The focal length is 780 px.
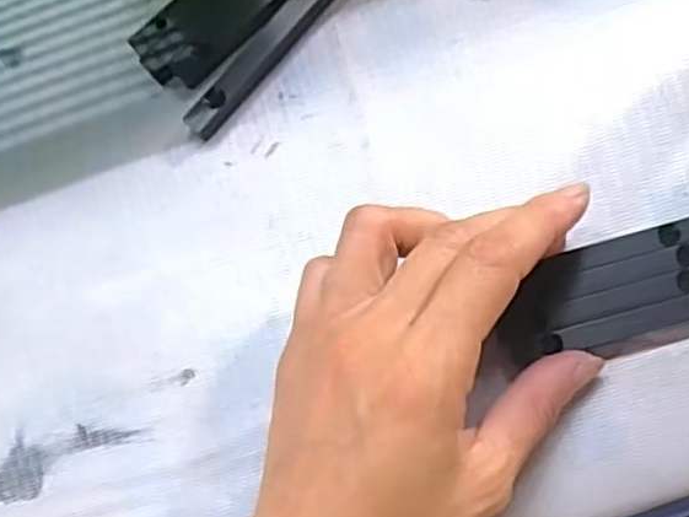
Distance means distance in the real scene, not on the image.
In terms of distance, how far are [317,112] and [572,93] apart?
3.42 inches

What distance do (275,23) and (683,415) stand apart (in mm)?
190

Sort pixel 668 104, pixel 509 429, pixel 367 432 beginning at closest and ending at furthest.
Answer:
1. pixel 367 432
2. pixel 509 429
3. pixel 668 104

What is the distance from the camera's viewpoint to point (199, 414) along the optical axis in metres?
0.268

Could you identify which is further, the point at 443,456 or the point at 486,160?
the point at 486,160

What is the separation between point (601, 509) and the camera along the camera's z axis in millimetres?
239

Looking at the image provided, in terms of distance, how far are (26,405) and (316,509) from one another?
126mm

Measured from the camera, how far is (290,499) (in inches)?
8.35

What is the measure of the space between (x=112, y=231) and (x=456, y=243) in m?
0.128

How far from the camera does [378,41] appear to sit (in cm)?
28.2

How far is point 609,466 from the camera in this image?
238mm

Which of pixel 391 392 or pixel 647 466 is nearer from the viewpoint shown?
pixel 391 392

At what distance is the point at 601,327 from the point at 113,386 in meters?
0.165

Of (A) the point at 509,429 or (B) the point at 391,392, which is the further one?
(A) the point at 509,429

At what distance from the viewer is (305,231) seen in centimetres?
27.3

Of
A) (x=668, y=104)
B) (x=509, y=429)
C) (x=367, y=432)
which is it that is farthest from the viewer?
(x=668, y=104)

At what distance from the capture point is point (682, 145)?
0.833ft

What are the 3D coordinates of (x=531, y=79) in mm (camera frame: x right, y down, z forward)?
(64, -59, 267)

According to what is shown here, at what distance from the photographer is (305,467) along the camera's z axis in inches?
8.30

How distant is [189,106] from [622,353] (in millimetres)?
168

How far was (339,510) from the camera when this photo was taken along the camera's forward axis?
7.85 inches

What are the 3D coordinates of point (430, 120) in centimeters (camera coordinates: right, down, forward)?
(3.1, -4.5, 27.2)

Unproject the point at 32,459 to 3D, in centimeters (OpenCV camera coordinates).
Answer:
(-10.4, 7.0, 27.8)
